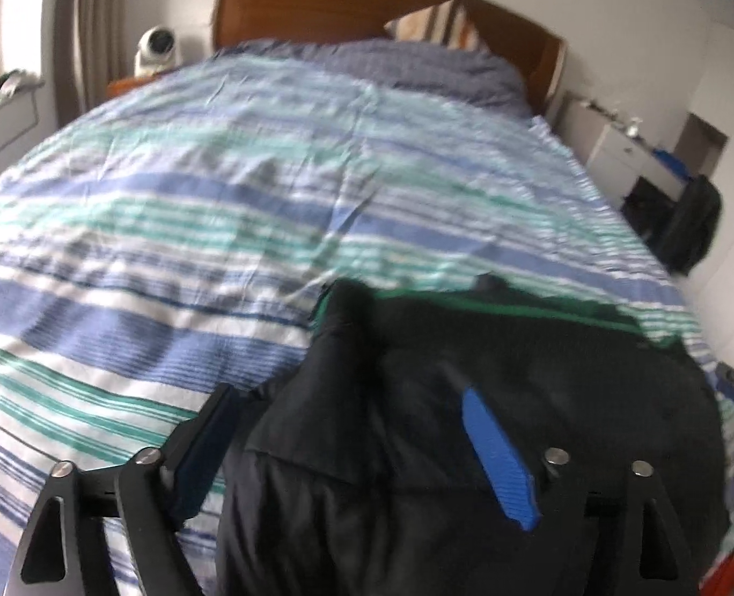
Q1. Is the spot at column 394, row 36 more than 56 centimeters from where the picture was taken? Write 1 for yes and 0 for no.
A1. 1

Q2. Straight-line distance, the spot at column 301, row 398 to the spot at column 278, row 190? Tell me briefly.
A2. 27.5 centimeters

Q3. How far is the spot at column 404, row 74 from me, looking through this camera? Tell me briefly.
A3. I'd say 110.8 centimeters.

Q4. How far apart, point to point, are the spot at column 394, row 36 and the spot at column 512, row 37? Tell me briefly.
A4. I'd say 63.2 centimeters.

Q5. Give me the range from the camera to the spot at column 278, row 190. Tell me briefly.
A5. 35.9 centimeters from the camera.

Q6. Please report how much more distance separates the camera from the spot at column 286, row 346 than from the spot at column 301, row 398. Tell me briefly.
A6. Just about 7.1 centimeters.

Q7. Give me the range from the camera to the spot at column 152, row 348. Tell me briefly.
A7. It's 19.2 centimeters away.

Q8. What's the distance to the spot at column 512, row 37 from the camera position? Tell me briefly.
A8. The depth is 119.6 centimeters.

